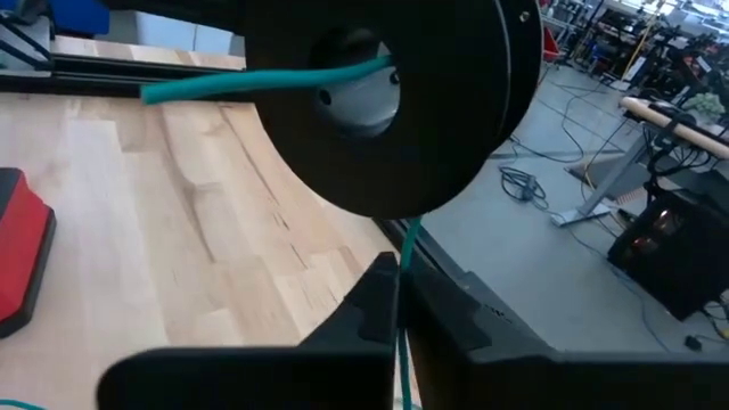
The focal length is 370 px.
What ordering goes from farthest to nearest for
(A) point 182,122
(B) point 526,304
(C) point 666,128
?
1. (C) point 666,128
2. (B) point 526,304
3. (A) point 182,122

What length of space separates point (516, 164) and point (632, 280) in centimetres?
113.0

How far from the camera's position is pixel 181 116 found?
471 mm

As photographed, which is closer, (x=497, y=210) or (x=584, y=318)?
(x=584, y=318)

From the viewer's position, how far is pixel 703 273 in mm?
1736

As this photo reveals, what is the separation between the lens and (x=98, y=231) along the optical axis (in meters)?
0.299

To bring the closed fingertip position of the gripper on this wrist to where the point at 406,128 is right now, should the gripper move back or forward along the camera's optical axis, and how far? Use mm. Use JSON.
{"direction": "back", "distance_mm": 28}

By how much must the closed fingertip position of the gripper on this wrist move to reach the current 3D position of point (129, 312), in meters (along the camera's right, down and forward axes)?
(-0.177, 0.056, 0.147)

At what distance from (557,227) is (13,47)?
7.820 ft

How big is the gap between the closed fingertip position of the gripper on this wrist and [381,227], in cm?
30.7

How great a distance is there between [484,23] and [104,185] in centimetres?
38.2

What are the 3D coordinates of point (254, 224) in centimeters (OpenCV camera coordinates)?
(-11.0, 1.8, 36.1)

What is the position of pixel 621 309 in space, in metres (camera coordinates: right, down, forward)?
(1.218, 0.489, 1.745)

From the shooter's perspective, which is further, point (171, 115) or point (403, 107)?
point (171, 115)

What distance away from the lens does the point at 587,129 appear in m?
3.780

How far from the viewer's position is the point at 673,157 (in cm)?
194.5

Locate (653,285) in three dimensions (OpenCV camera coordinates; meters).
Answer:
(1.504, 0.411, 1.914)

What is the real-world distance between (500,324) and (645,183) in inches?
99.82

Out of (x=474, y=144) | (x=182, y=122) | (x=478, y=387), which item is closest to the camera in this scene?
(x=478, y=387)

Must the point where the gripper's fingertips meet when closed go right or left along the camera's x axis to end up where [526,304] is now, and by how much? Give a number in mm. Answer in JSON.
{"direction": "right", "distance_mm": 675}

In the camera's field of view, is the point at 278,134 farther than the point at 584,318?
No

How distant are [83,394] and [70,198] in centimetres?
18.2

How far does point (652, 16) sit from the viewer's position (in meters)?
4.030

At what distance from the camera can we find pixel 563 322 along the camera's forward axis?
154.2 cm

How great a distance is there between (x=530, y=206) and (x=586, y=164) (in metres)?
1.225

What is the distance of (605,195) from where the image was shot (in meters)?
2.394

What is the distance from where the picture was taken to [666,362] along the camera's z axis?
0.035m
